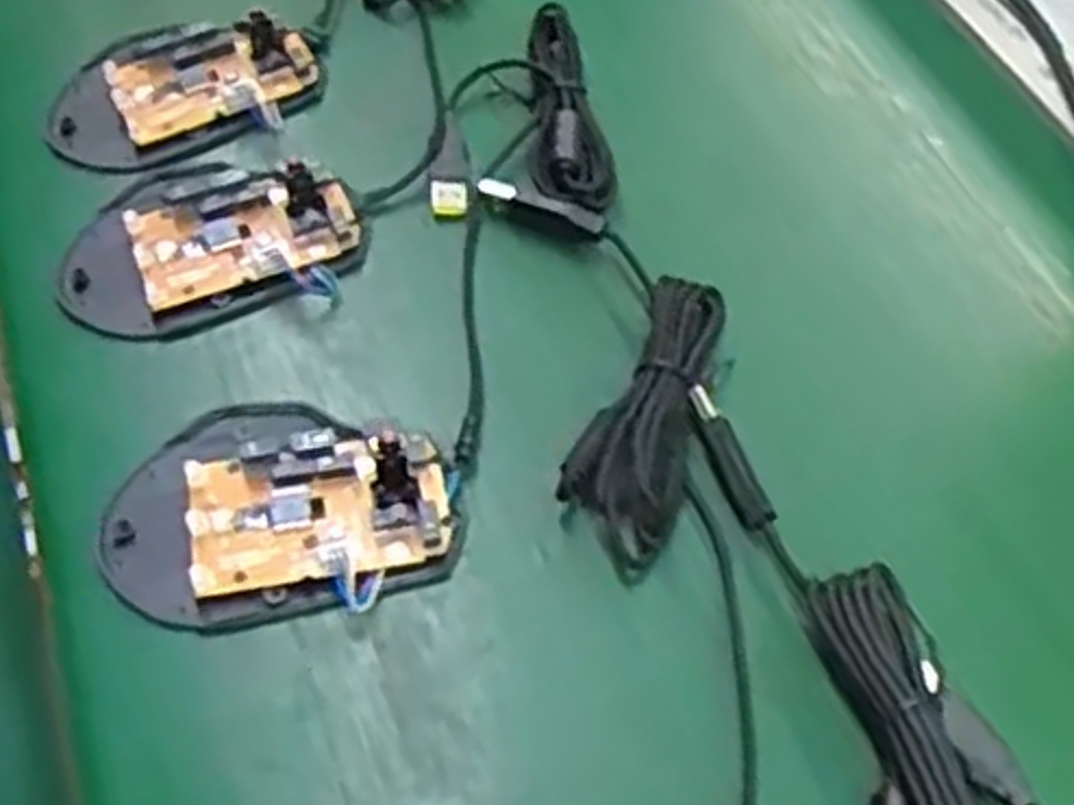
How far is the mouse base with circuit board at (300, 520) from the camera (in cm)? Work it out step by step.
Edge pixels: (97, 546), (450, 487)
Actual size ≈ 11.2 cm
Size in the image = √((450 - 97)² + (546 - 487)²) = 358 px
Focal length ≈ 1340 px
Depth = focal length × actual size / size in the image = 1340 × 11.2 / 358 = 41.9 cm
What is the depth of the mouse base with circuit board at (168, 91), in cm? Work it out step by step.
Edge pixels: (46, 131), (318, 52)
Actual size ≈ 11.5 cm
Size in the image = √((318 - 46)² + (131 - 52)²) = 283 px
Depth = focal length × actual size / size in the image = 1340 × 11.5 / 283 = 54.5 cm
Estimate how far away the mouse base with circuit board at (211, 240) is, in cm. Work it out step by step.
Edge pixels: (56, 298), (347, 190)
Actual size ≈ 11.4 cm
Size in the image = √((347 - 56)² + (298 - 190)²) = 310 px
Depth = focal length × actual size / size in the image = 1340 × 11.4 / 310 = 49.3 cm
